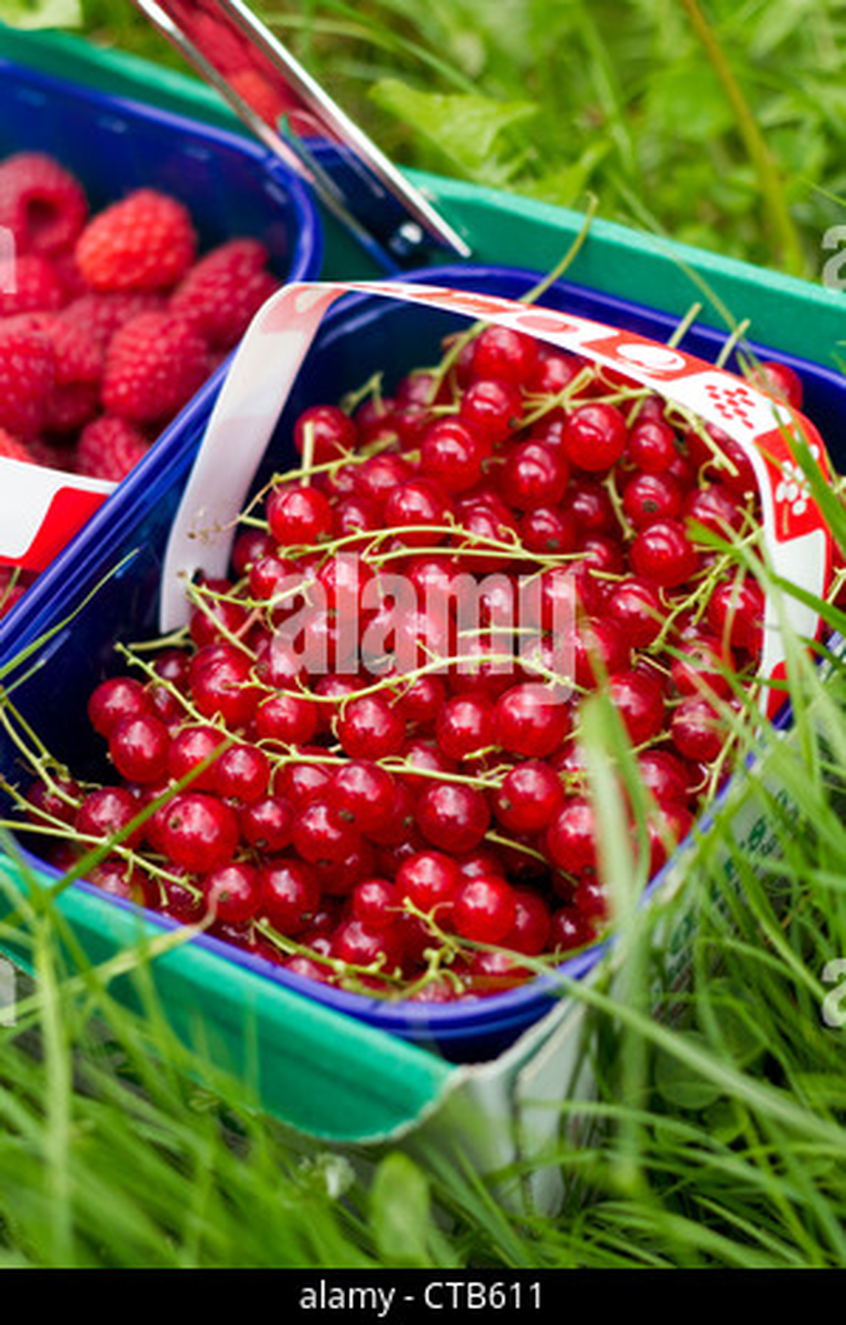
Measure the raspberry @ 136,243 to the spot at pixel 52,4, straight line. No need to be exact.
around 5 centimeters
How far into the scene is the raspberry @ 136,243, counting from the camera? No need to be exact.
around 38 centimeters
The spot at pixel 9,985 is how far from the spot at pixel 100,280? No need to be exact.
around 14 centimeters
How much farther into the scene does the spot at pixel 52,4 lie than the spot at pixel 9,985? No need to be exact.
around 9 centimeters
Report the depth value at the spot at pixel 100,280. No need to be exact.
around 38 centimeters
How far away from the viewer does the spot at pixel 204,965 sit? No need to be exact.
around 27 centimeters
